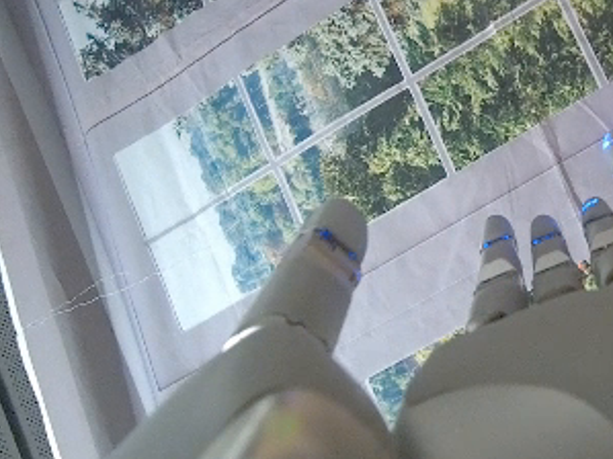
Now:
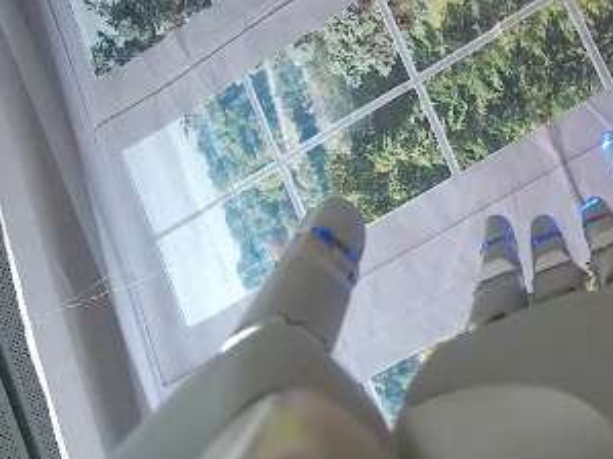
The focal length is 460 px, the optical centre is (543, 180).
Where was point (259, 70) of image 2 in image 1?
[252, 72]
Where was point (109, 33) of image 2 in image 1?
[99, 36]
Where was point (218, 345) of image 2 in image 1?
[217, 346]
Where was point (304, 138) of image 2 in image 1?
[298, 140]
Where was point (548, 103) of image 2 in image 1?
[542, 102]
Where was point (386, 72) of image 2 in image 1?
[380, 73]
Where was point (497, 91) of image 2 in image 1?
[491, 91]
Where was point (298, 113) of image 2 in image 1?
[292, 115]
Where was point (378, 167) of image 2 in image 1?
[373, 167]
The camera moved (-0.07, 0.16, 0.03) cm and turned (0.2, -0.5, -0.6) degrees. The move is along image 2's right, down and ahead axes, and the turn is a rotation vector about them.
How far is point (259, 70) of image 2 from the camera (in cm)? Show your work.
Same point in image 1: (252, 72)
Lens distortion: small, but non-square pixels can throw off triangulation
Depth by eye ≈ 56.9 cm
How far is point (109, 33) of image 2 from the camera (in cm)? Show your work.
Same point in image 1: (99, 36)
Lens distortion: small, but non-square pixels can throw off triangulation
Depth by eye ≈ 60.6 cm
